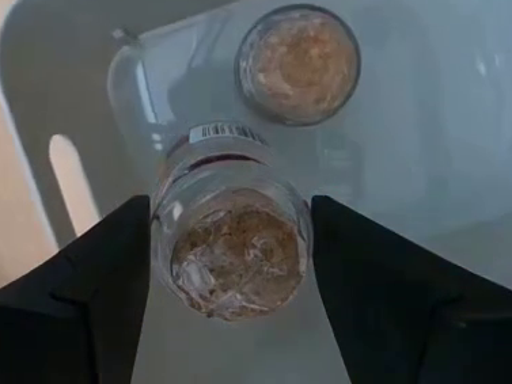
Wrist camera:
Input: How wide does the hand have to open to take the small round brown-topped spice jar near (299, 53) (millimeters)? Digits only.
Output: 38
